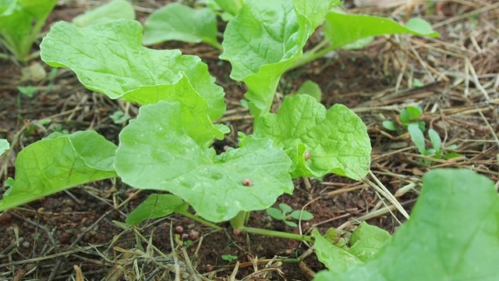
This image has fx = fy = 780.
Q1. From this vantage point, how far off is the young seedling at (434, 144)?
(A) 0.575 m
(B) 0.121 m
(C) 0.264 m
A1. (A) 0.575 m

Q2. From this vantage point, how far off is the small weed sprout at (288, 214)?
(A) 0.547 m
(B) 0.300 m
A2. (A) 0.547 m

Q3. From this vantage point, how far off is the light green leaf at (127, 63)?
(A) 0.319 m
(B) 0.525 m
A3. (B) 0.525 m

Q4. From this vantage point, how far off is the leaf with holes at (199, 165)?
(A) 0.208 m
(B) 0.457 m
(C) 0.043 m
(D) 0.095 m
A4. (B) 0.457 m

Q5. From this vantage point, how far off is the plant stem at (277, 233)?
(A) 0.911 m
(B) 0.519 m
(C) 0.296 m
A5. (B) 0.519 m

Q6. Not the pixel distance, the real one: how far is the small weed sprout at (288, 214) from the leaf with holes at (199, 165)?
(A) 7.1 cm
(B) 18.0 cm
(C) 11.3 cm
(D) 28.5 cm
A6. (C) 11.3 cm

